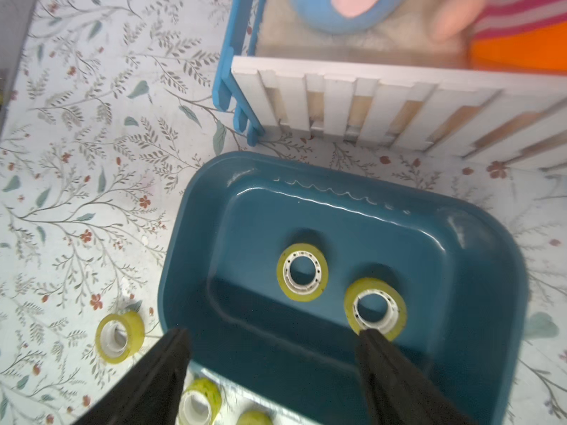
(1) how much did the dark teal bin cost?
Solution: can't tell from a photo
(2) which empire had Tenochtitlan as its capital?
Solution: Tenochtitlan was the capital of the Aztec Empire.
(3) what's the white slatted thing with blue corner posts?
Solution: looks like a crate or toy bed
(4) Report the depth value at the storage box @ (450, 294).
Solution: The storage box @ (450, 294) lies at roughly 0.213m from the camera.
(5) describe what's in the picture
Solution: A dark teal bin with two yellow-green rings that look like tape rolls sits on a floral-patterned surface, with more rings outside it, a white slatted crate with blue posts above, and dark gripper fingers at the bottom.
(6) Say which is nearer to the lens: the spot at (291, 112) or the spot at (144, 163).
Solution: Of the spot at (291, 112) and the spot at (144, 163), the shallower in depth is the spot at (291, 112).
